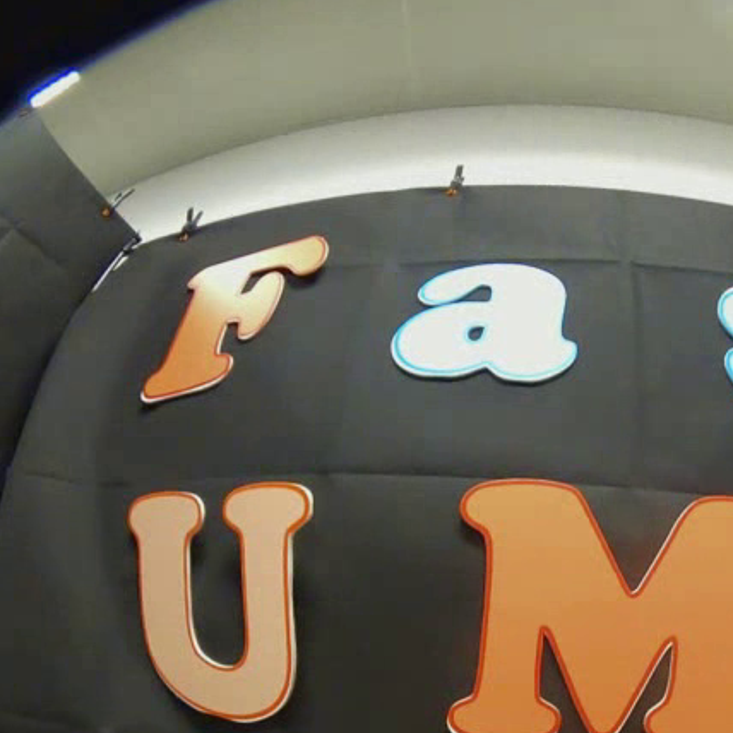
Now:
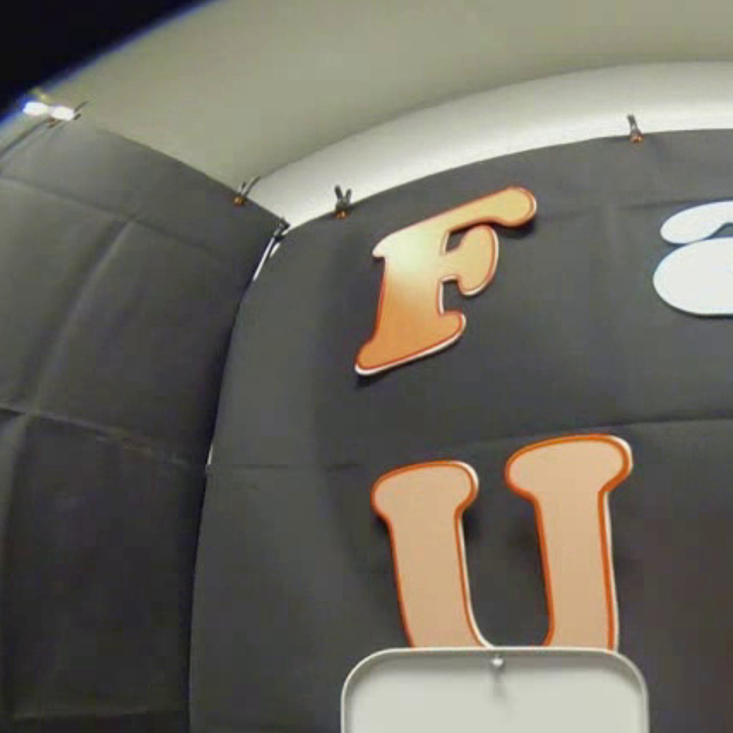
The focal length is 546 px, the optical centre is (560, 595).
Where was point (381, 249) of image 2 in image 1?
[195, 281]
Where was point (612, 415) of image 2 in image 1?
[319, 463]
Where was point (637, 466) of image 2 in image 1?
[320, 513]
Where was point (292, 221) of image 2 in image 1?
[143, 237]
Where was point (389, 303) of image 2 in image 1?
[182, 337]
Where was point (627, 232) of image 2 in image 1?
[393, 289]
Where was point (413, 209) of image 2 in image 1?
[237, 243]
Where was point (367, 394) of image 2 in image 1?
[145, 421]
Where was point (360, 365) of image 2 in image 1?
[145, 393]
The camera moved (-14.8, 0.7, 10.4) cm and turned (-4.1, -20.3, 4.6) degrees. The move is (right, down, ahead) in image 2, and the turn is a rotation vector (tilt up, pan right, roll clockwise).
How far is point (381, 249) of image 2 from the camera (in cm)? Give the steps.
In image 1: (195, 281)
Lens distortion: too large to triangulate
Estimated depth: about 74.1 cm
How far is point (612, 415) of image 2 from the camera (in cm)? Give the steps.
In image 1: (319, 463)
Lens distortion: too large to triangulate
Estimated depth: about 59.7 cm
